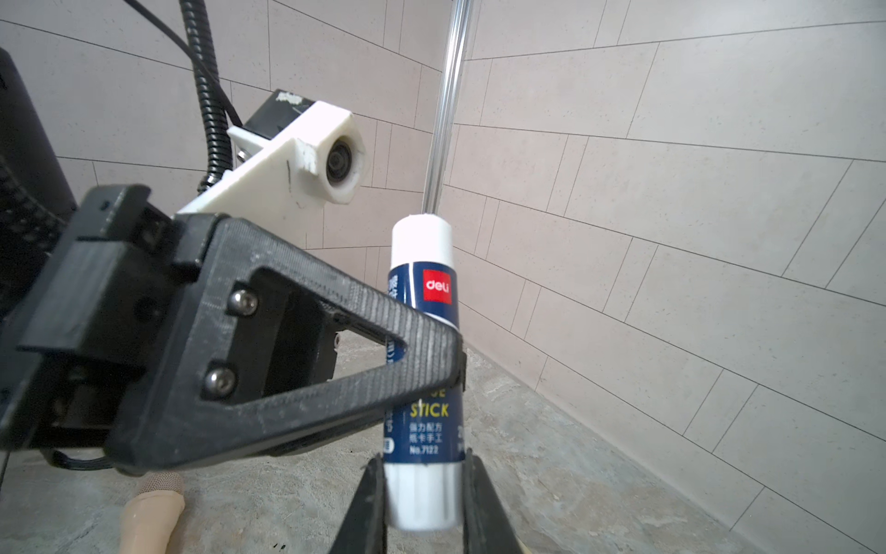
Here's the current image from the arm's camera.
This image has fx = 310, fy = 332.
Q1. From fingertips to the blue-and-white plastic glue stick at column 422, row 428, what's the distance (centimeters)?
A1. 1.8 cm

